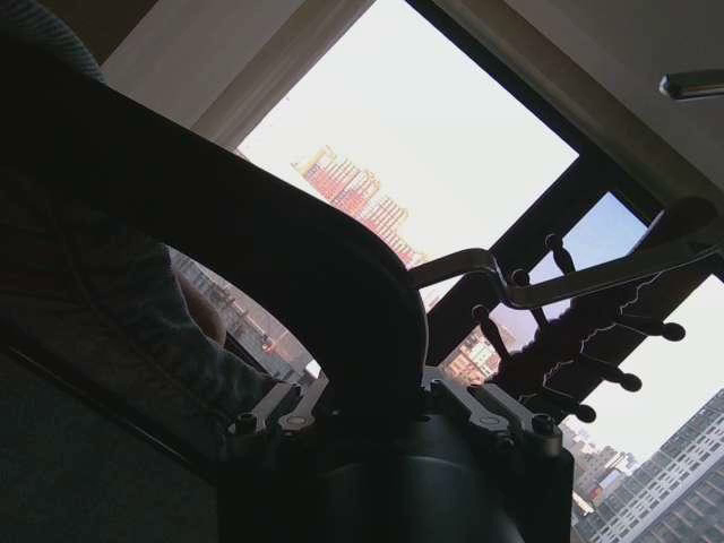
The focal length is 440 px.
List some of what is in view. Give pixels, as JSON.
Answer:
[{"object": "coat stand", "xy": [588, 339]}]

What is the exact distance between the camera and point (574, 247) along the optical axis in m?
1.903
